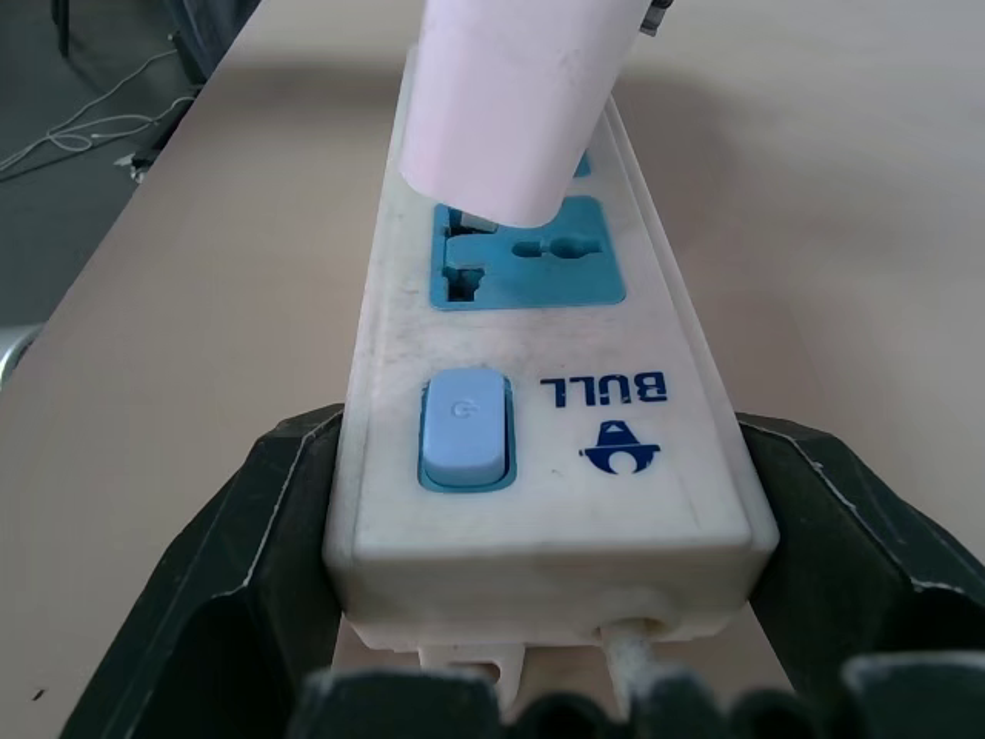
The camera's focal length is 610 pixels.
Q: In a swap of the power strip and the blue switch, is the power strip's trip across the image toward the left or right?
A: left
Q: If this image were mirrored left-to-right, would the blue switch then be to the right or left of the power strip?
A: right
